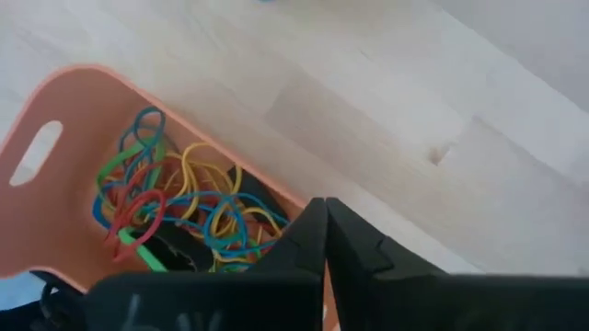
measured depth of point column 449, row 80	0.221 m.
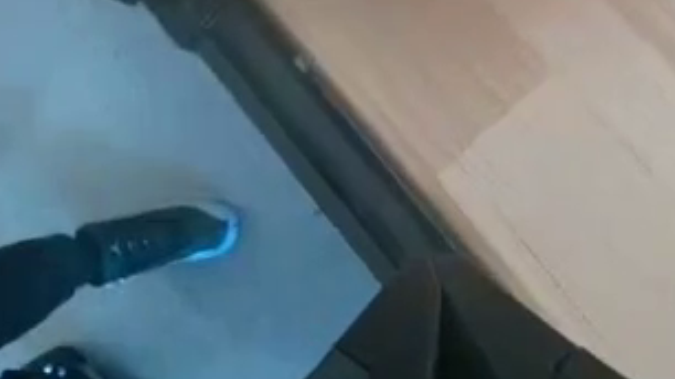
measured depth of point column 631, row 183	0.189 m.
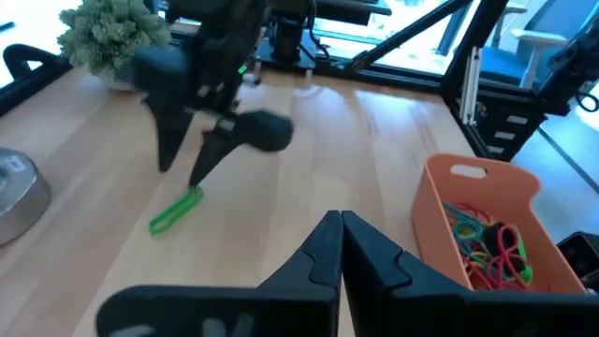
measured depth of point column 8, row 110	0.416 m.
